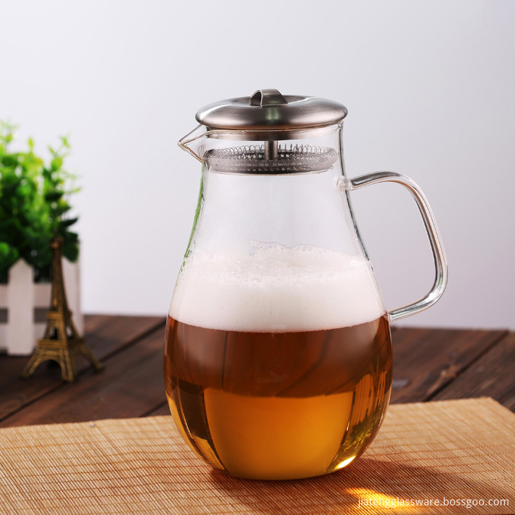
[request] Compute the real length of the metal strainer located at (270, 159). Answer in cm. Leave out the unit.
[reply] 8.2
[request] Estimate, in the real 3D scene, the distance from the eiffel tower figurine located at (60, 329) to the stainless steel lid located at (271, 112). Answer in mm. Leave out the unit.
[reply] 436
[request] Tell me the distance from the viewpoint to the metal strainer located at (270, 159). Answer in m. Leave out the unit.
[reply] 0.696
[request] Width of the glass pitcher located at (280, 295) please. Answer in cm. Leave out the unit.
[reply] 16.4
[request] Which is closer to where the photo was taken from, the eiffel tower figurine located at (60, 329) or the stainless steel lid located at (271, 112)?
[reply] stainless steel lid
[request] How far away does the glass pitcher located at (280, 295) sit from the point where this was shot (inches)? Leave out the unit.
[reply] 27.1
